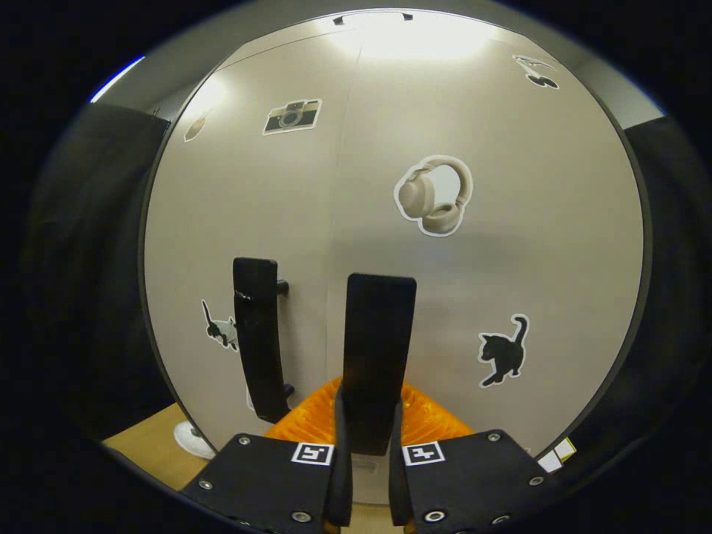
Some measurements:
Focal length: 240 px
**farther from camera: the point at (340, 373) or the point at (530, 167)?**
the point at (340, 373)

**I want to know how far the point at (530, 167) is from the point at (501, 369). Use centimetres.**
15.3 centimeters

**I want to know how far the point at (207, 303) is from the camera. Use centimetres.**
18.1 centimeters

**Next: the point at (518, 310) or the point at (338, 355), which is closer to the camera?**
the point at (518, 310)

